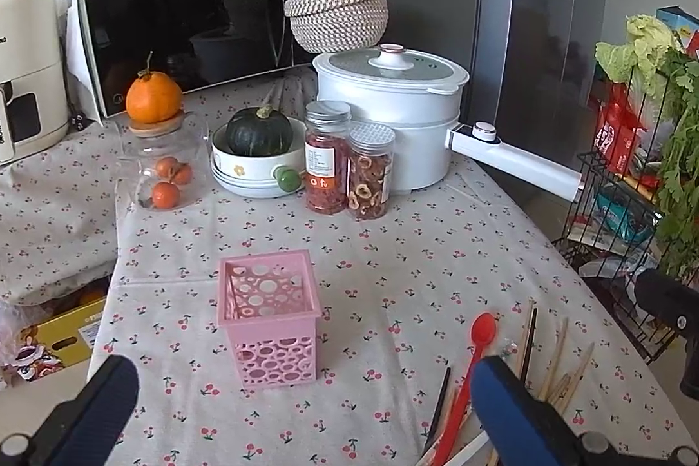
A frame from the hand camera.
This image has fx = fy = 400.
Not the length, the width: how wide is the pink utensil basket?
7.2 cm
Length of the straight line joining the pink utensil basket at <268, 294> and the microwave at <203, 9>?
50.3 cm
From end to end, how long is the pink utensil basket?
11.7 cm
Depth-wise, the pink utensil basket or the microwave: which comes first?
The pink utensil basket
